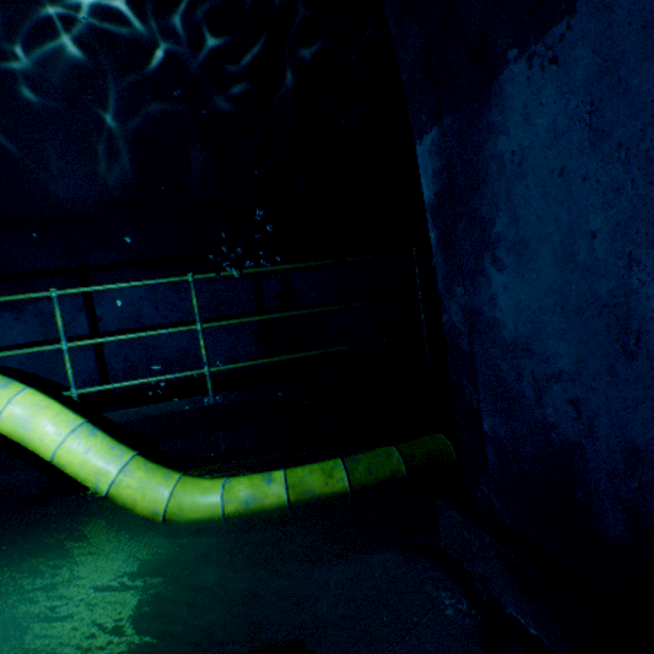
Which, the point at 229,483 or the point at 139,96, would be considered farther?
the point at 139,96

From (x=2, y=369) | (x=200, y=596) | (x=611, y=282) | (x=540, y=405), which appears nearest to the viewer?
(x=611, y=282)

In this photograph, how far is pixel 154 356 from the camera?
237 inches

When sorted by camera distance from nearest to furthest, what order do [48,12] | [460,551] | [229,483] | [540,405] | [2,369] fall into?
[540,405] < [460,551] < [229,483] < [48,12] < [2,369]

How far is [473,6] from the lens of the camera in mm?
1500

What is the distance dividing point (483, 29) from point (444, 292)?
90 cm

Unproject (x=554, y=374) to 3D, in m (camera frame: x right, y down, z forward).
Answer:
(0.69, 0.15, 1.38)

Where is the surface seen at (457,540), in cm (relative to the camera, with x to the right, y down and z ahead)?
(56, 93, 192)

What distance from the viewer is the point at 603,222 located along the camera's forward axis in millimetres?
1149

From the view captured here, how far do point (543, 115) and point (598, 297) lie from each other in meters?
0.52

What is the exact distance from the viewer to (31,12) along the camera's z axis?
4516mm

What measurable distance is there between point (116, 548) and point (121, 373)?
2680 millimetres

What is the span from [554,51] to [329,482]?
10.3 ft

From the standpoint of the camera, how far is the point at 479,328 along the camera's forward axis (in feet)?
5.71

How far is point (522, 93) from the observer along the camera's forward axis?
1.36 metres

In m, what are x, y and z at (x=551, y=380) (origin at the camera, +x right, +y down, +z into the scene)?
(0.69, 0.17, 1.40)

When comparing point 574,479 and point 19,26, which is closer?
point 574,479

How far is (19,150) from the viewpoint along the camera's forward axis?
5.35 metres

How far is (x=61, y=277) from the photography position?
576 centimetres

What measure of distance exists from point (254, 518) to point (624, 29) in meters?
3.53

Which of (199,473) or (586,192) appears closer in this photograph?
(586,192)

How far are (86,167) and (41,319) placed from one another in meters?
1.88

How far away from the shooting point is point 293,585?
2441mm
